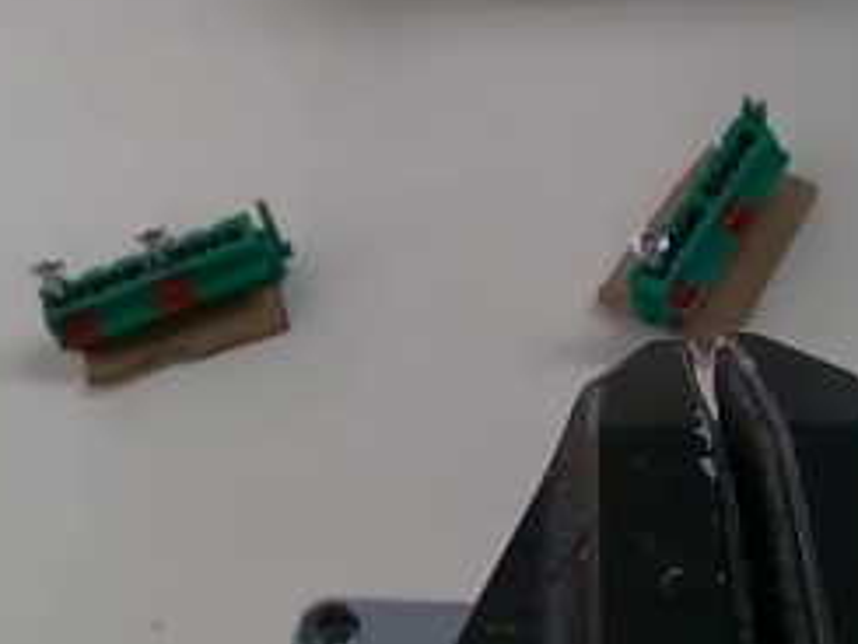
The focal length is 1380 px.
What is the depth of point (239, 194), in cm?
30.5
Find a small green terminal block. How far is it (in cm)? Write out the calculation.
Location: (684, 253)
Edges: (639, 313), (773, 134)
Span in the image = sqrt((773 - 639)**2 + (313 - 134)**2) = 224 px
Physical span ~ 4.5 cm
Depth = focal length * physical span / span in the image = 1380 * 4.5 / 224 = 27.7 cm
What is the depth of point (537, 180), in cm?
29.3
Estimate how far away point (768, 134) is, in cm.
26.9
